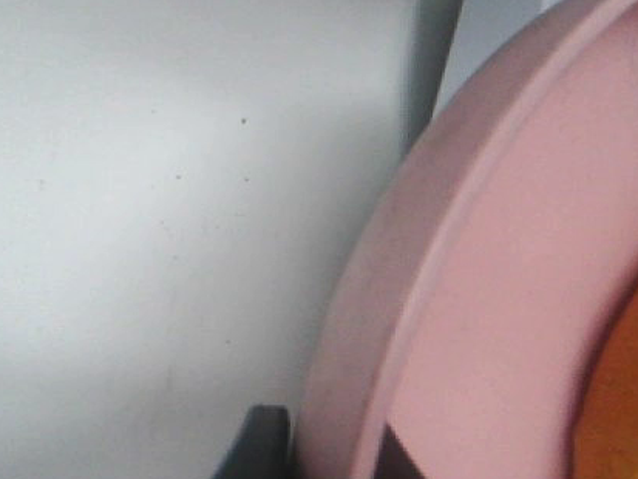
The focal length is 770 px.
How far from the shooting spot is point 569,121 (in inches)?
5.49

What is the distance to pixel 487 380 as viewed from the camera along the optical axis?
141 mm

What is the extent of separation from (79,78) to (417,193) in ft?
0.34

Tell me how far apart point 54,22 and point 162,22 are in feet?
0.09

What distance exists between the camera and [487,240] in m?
0.14

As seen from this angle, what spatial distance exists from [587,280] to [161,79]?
4.22 inches

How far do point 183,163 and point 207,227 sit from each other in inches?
0.69

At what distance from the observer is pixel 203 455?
0.19 m

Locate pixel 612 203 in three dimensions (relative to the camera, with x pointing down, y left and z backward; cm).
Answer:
(-0.7, -5.8, -15.4)

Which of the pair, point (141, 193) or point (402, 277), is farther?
point (141, 193)

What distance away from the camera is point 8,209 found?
16.4 centimetres

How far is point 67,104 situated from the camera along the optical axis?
0.17m

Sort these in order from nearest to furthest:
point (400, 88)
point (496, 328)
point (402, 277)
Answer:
point (402, 277) → point (496, 328) → point (400, 88)

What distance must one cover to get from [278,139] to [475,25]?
6.0 centimetres

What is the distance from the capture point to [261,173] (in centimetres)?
20.6

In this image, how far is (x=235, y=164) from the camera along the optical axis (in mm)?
200

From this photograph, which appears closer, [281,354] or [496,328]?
[496,328]

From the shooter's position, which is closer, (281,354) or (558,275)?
(558,275)

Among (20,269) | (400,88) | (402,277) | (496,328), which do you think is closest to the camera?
(402,277)

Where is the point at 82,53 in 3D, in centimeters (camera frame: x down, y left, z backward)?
(-4.1, 5.3, -17.4)

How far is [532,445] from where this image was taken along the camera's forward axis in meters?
0.15

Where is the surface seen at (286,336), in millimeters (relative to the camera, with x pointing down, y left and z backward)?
(27, 9, -212)
